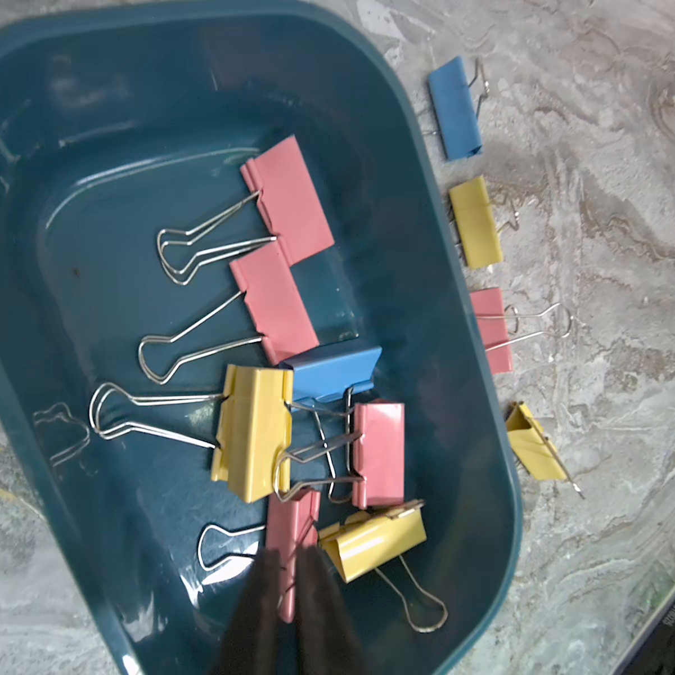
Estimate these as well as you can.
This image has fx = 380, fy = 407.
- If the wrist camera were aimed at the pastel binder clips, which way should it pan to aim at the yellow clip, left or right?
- Right.
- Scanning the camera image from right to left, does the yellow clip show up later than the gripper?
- No.
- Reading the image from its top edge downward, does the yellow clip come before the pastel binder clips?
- No.
